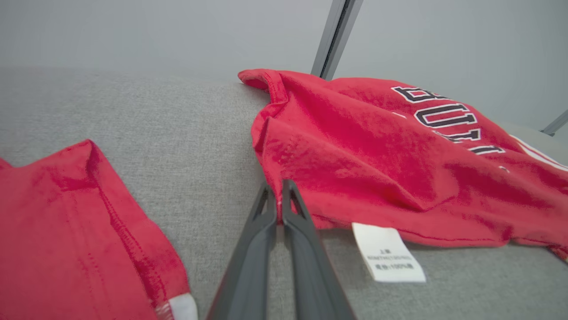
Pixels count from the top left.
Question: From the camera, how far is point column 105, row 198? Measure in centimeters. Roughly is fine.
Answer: 12

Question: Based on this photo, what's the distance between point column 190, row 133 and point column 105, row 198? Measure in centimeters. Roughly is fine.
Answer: 8

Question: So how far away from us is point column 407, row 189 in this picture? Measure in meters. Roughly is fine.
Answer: 0.17

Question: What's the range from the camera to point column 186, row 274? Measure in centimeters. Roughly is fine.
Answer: 11

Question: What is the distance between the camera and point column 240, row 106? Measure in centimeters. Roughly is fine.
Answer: 23

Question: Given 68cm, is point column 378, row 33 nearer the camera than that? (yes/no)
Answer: yes

